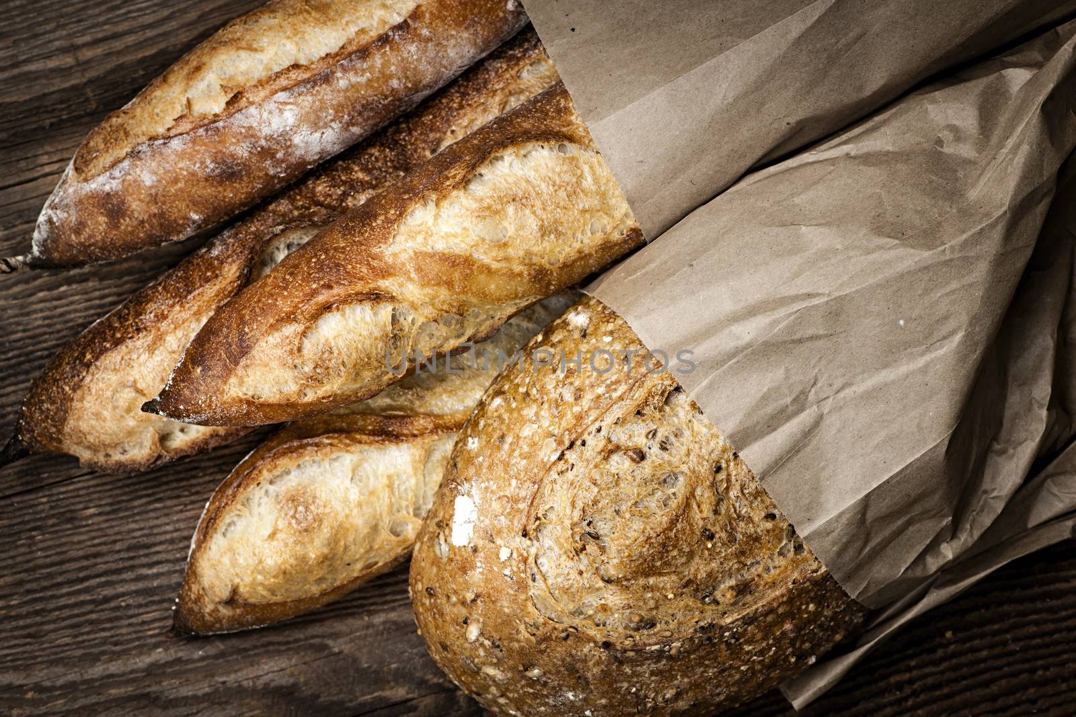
**Question:** Estimate the camera's range to pixel x=715, y=199.
[A] 87.2 inches
[B] 25.8 inches
[C] 14.1 inches
[D] 47.5 inches
**Answer:** [C]

**Question:** Estimate the camera's range to the long baguette loaf at pixel x=411, y=274.
[A] 26.8 inches
[B] 6.8 inches
[C] 53.2 inches
[D] 13.5 inches
**Answer:** [D]

**Question:** Estimate the camera's range to the baguette at pixel x=233, y=258.
[A] 21.8 inches
[B] 15.3 inches
[C] 31.1 inches
[D] 44.4 inches
**Answer:** [B]

**Question:** Estimate the camera's range to pixel x=976, y=54.
[A] 22.0 inches
[B] 9.1 inches
[C] 14.1 inches
**Answer:** [C]

**Question:** Estimate the camera's range to pixel x=737, y=524.
[A] 28.7 inches
[B] 13.4 inches
**Answer:** [B]

**Question:** Estimate the camera's range to pixel x=622, y=7.
[A] 13.9 inches
[B] 22.1 inches
**Answer:** [A]

